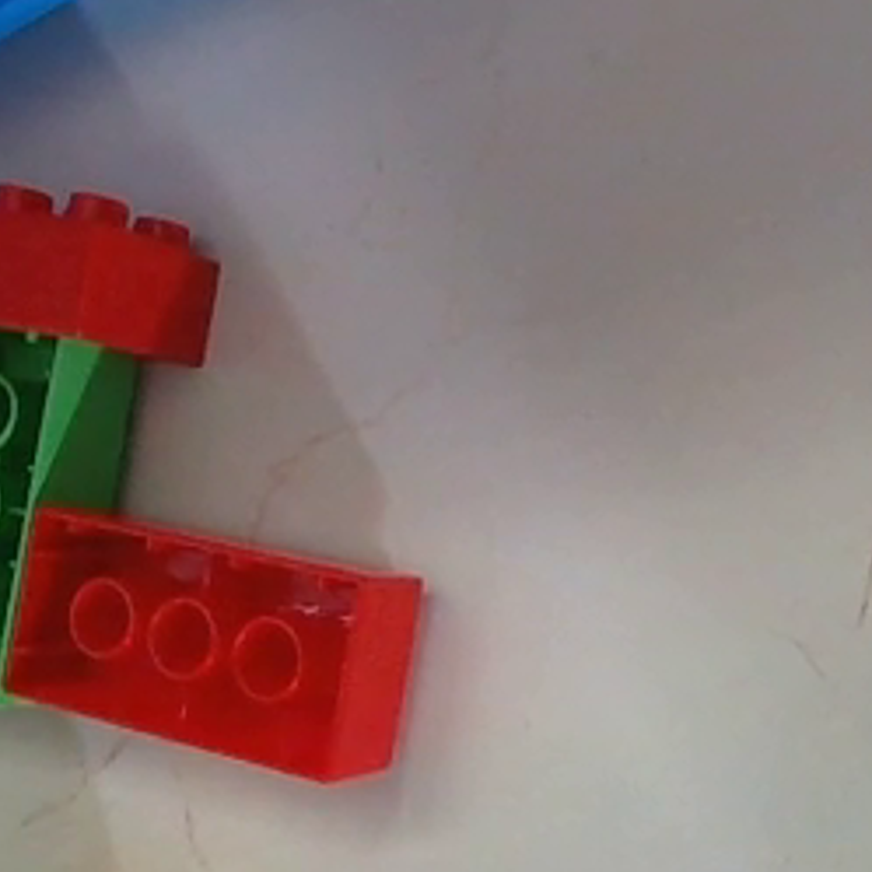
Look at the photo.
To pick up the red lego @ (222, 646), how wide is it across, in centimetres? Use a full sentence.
The real-world width of the red lego @ (222, 646) is close to 3.2 centimetres.
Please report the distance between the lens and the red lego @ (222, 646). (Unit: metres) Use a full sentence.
Along the camera's viewing axis, the red lego @ (222, 646) is 0.214 metres out.
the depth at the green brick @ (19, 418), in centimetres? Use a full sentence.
From the lens, the green brick @ (19, 418) is about 23.0 centimetres away.
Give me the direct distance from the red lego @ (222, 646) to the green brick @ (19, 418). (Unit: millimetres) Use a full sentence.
distance from the red lego @ (222, 646) to the green brick @ (19, 418) is roughly 55 millimetres
